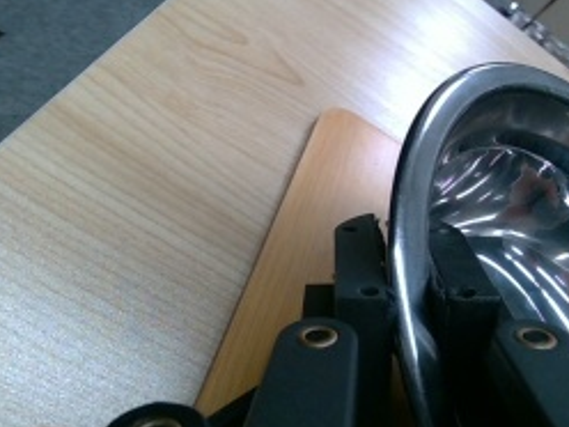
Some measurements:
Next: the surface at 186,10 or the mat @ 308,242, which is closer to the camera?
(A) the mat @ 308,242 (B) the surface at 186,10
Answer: (A)
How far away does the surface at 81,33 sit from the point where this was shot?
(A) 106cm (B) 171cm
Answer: (A)
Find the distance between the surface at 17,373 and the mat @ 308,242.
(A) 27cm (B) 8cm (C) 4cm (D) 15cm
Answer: (B)
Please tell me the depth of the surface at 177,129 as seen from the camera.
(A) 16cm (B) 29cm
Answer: (A)
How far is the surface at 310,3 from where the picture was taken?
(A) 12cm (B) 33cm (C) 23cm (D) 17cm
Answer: (C)
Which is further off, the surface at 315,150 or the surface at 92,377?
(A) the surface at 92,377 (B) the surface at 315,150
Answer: (B)
